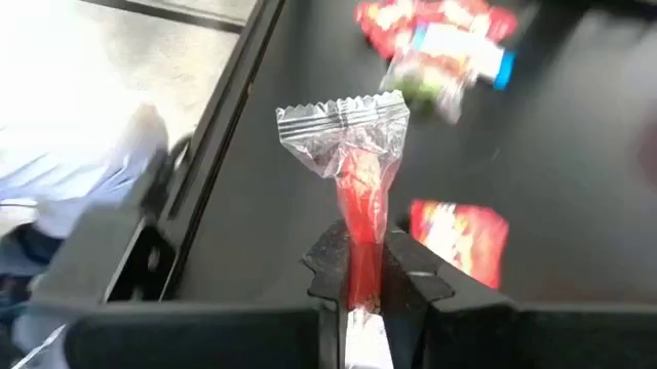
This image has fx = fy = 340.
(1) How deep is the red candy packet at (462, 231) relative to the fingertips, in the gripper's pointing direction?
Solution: ~0.066m
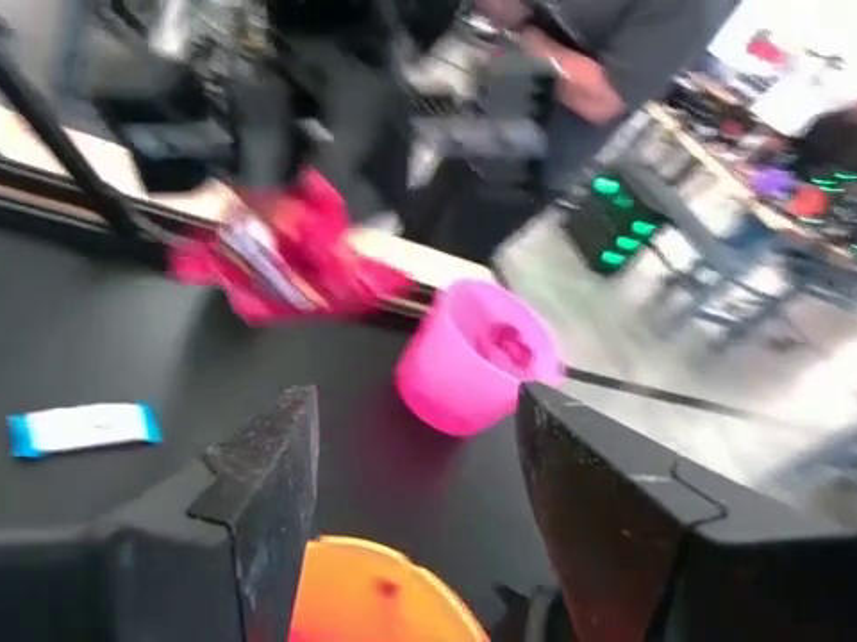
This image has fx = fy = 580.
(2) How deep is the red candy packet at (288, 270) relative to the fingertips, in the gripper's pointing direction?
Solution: ~0.079m
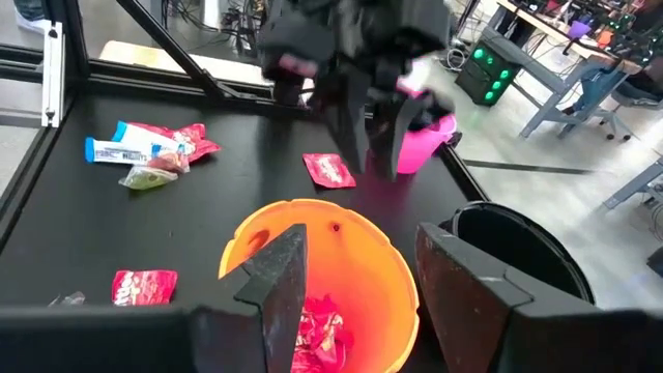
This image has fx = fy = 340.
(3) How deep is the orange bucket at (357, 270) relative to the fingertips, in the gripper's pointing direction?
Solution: ~0.222m
